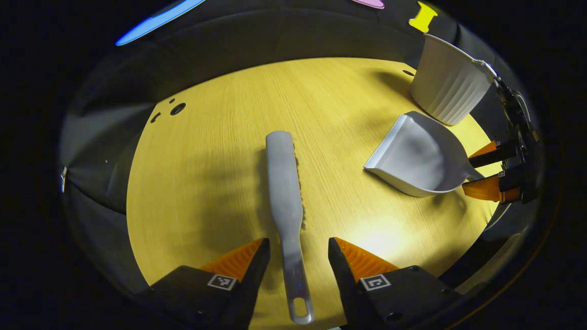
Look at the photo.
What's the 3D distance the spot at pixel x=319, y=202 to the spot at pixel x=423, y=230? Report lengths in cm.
19.5 cm
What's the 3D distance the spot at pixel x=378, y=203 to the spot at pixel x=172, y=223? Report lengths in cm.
35.6 cm
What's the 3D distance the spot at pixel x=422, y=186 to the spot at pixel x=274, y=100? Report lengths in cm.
37.0 cm
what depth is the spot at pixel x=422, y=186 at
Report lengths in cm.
22.5 cm
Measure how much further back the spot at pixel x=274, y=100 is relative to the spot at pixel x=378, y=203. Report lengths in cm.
12.5 cm
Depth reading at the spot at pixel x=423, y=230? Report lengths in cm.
18.3 cm
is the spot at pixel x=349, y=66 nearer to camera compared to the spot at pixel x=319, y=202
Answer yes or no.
no
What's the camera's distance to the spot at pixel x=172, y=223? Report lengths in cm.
21.3 cm
